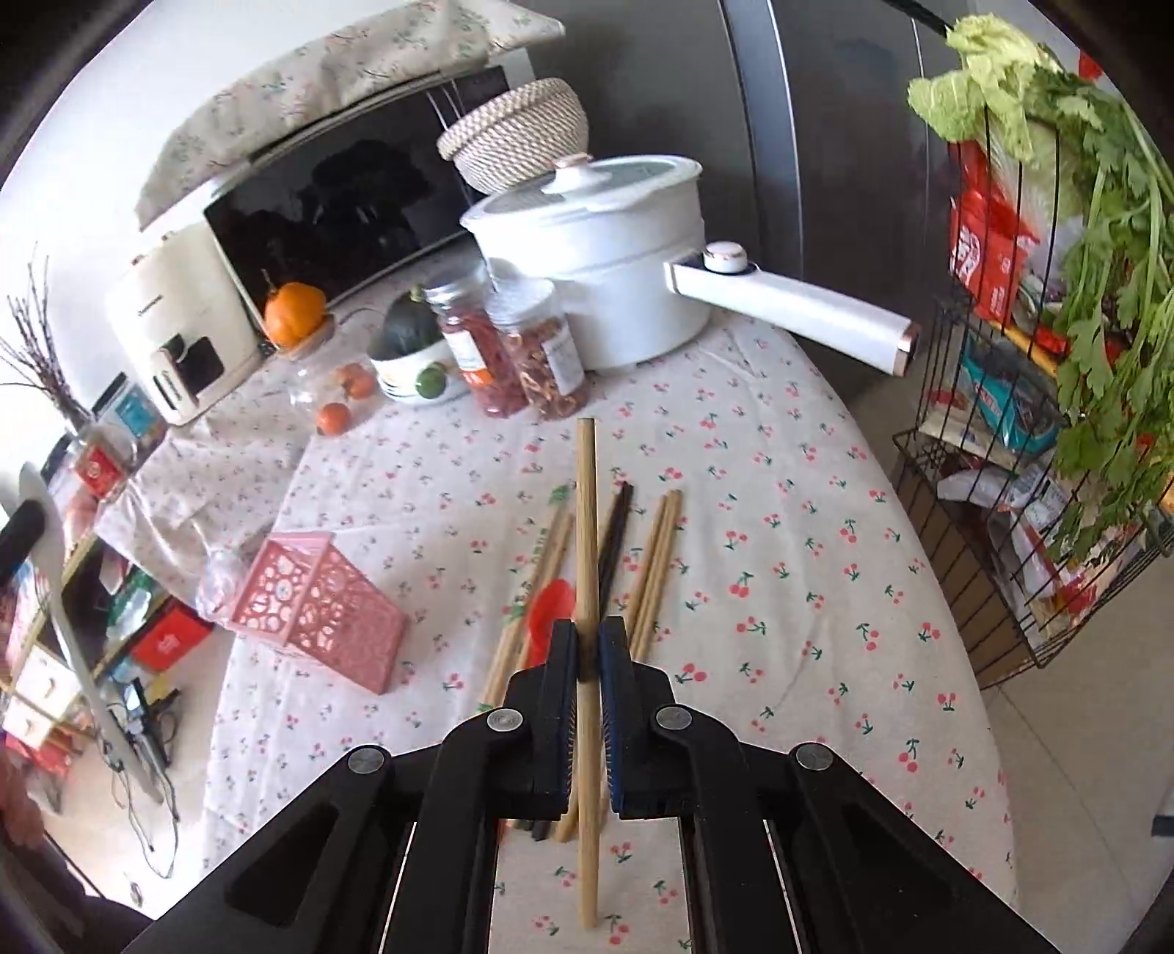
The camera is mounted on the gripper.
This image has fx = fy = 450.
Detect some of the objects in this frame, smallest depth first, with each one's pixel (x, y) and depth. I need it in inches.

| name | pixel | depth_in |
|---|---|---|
| pink plastic basket | [301, 570] | 11.1 |
| red spoon | [555, 602] | 11.2 |
| white cooking pot | [621, 239] | 12.1 |
| glass jar | [528, 319] | 12.7 |
| glass jar | [457, 295] | 12.9 |
| orange pumpkin | [293, 312] | 15.0 |
| white bowl | [399, 379] | 16.8 |
| glass jar | [335, 387] | 19.2 |

